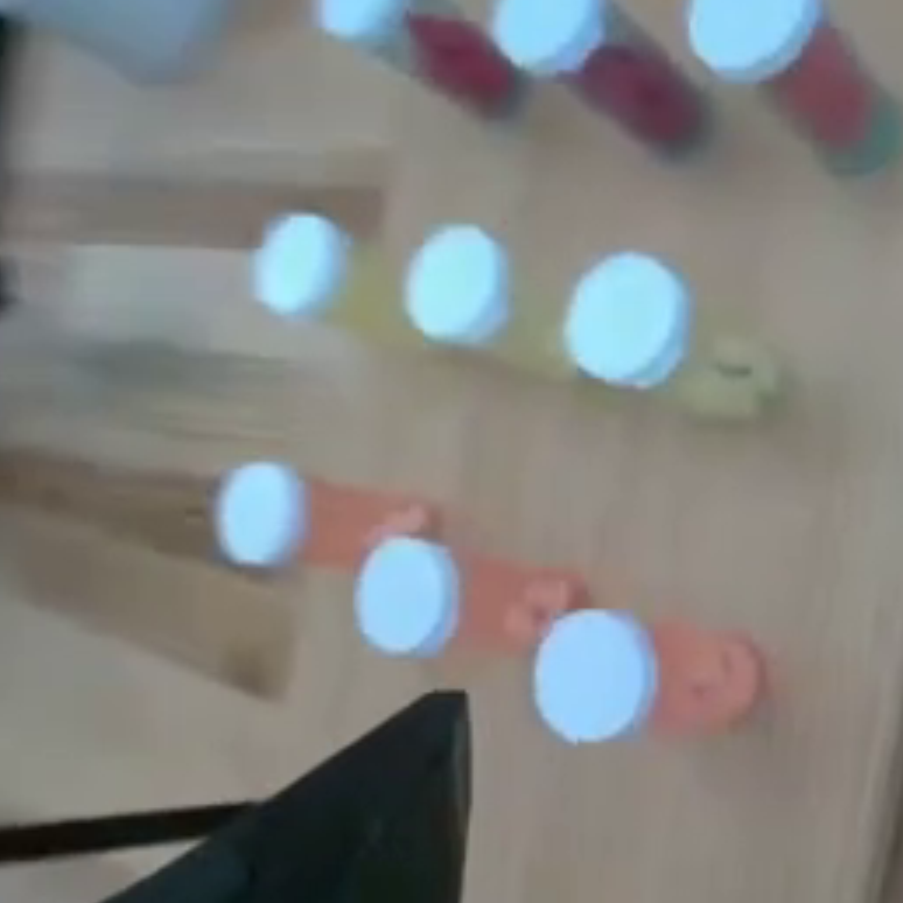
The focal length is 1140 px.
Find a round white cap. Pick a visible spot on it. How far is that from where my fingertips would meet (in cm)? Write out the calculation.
Where the fingertips would meet: pixel (698, 740), depth: about 10.9 cm
Round white cap: pixel (628, 316), depth: about 23.0 cm
Forward = object depth - fingertip depth = 23.0 - 10.9 = 12.1 cm
Right of the fingertips: about -0.2 cm
Down from the fingertips: about -6.5 cm
Total distance = sqrt(forward^2 + right^2 + down^2) = sqrt(12.1^2 + (-0.2)^2 + (-6.5)^2) = 13.7 cm
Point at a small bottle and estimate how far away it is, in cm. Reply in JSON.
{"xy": [565, 33], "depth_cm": 25.0}
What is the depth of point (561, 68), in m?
0.26
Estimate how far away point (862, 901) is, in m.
0.26
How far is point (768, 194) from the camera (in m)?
0.29
